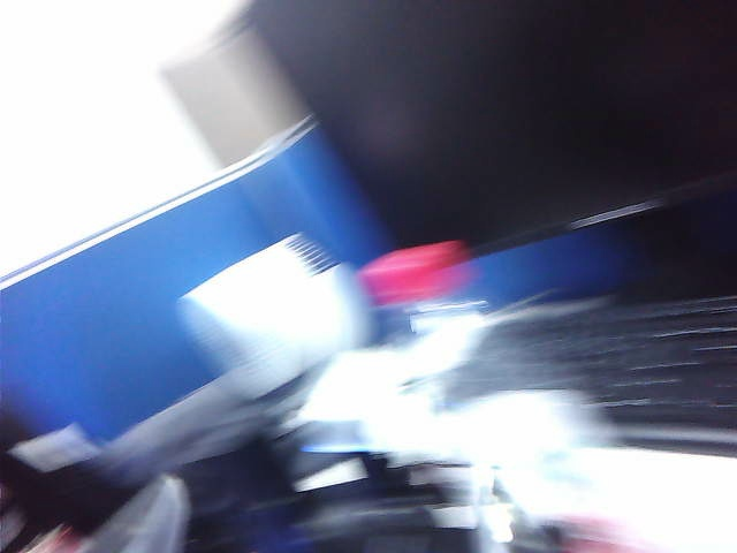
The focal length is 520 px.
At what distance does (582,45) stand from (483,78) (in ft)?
0.28

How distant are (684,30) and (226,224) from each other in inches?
28.98

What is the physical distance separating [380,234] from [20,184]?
1112mm

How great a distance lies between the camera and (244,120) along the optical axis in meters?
1.74

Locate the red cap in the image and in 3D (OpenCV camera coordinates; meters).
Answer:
(415, 271), at (0.018, -0.002, 0.231)

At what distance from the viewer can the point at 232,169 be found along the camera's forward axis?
934 millimetres

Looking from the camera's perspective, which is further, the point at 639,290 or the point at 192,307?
the point at 192,307

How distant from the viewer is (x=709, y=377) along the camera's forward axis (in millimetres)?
375

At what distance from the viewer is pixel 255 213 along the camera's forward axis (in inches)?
37.03

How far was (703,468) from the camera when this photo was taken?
1.114ft

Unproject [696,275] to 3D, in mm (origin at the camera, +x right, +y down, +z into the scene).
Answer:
(277, 1, 455)

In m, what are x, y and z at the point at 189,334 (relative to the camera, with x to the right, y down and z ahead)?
(-0.298, 0.096, 0.842)

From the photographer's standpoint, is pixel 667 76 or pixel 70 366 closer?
pixel 667 76

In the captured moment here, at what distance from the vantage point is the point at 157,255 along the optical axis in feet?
2.75

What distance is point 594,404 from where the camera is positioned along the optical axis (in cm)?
41.9

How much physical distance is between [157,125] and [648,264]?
1.48 metres

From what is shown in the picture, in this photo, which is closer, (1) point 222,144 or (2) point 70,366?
(2) point 70,366

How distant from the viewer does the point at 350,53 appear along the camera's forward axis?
0.52 metres
